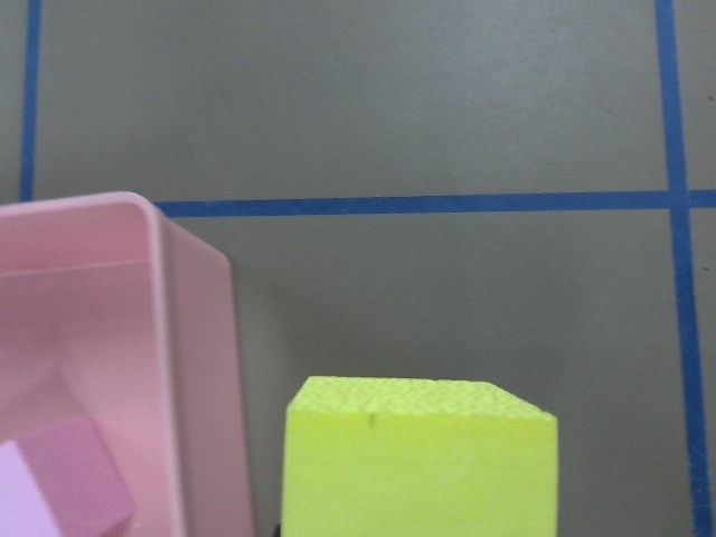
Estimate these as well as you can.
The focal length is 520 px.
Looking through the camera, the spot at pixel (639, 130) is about 29.0cm away.
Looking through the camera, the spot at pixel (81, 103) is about 33.8cm away.
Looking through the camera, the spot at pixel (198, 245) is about 25.8cm away.
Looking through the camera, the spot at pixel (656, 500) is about 27.0cm away.
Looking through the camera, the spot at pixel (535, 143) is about 29.7cm away.
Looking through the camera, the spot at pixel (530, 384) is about 28.5cm away.
